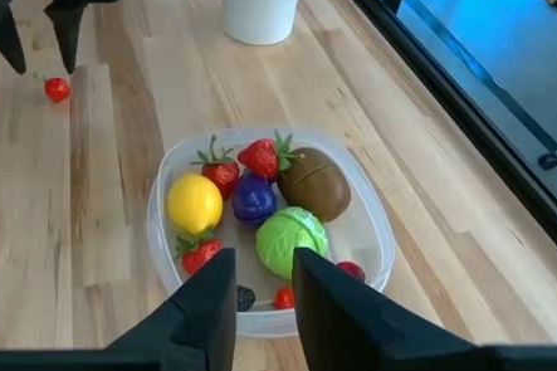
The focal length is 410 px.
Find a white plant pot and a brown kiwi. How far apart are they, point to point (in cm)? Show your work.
White plant pot: at (262, 1), depth ≈ 47.9 cm
Brown kiwi: at (314, 184), depth ≈ 31.7 cm
Gap in the image plane ≈ 22.1 cm
Depth gap = 47.9 − 31.7 = 16.2 cm
Total distance = √(gap in the image plane² + depth gap²) = √(22.1² + 16.2²) = 27.4 cm
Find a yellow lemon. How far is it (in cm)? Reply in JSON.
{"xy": [194, 201], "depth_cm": 30.9}
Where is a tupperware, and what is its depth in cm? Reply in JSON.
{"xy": [370, 225], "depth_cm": 35.7}
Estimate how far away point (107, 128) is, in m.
0.410
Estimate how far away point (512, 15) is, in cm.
267.3
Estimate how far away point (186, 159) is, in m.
0.391
